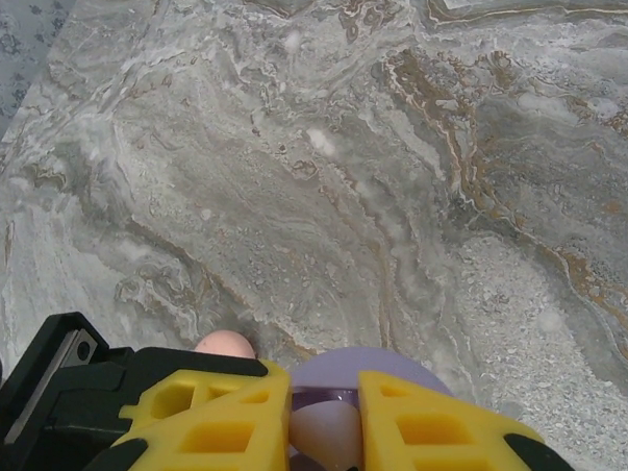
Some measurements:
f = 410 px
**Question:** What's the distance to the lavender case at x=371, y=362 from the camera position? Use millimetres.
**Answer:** 103

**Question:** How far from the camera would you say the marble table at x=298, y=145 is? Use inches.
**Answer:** 12.9

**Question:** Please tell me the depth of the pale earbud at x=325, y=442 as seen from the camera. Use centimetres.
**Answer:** 8.6

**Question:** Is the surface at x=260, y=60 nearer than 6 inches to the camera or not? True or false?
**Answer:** false

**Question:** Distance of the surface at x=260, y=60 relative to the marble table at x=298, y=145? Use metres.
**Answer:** 0.104

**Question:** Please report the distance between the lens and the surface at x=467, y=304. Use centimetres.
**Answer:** 24.5

